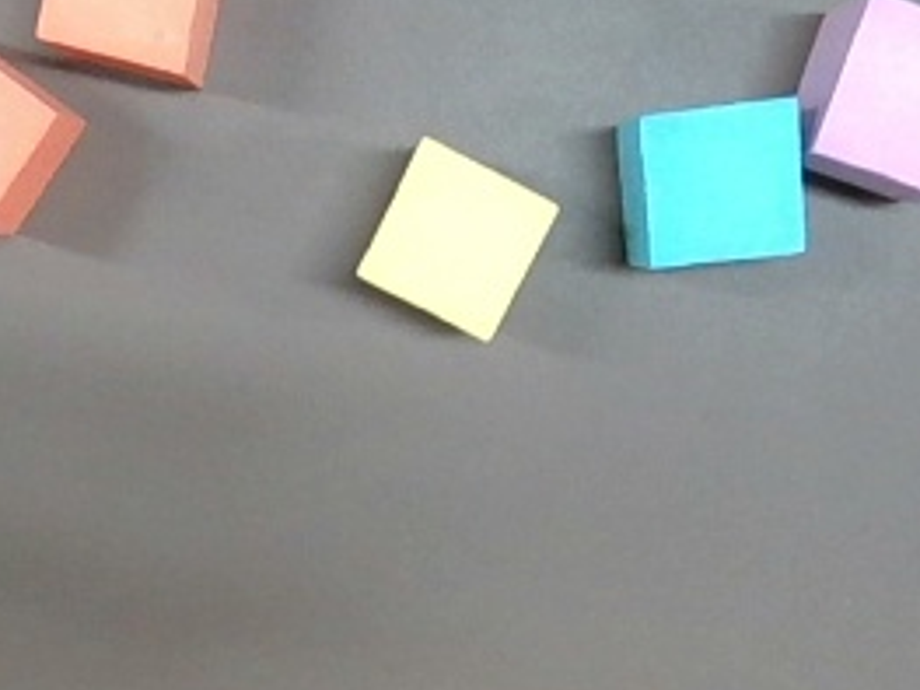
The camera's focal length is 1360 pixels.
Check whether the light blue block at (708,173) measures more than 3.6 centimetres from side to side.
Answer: Yes.
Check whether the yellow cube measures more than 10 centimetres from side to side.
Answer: No.
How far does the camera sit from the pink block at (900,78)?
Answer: Measured from the camera, the pink block at (900,78) is 51 centimetres away.
